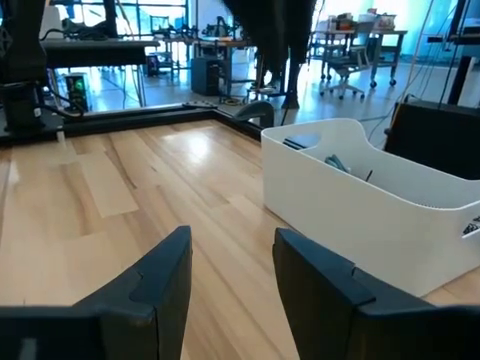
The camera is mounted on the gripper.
(1) The gripper needs to line up with the bin @ column 388, row 201; what side-to-side move does that take?
(A) 11 centimetres left (B) 11 centimetres right
Solution: B
